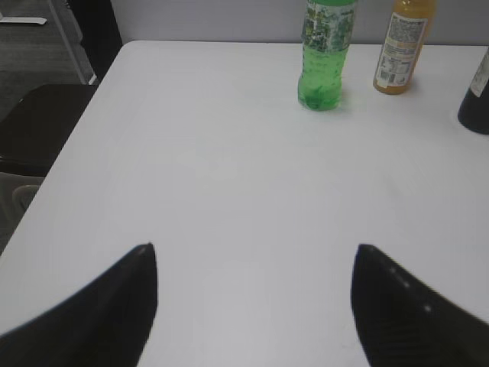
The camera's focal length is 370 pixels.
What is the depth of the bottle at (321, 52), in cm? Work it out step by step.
Actual size ≈ 5.6 cm
Edges: (302, 50), (345, 56)
Size in pixels = √((345 - 302)² + (56 - 50)²) = 43 px
Depth = focal length · actual size / size in pixels = 370 · 5.6 / 43 = 48.2 cm
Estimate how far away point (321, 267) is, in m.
0.372
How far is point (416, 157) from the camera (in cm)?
47.5
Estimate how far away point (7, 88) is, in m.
1.795
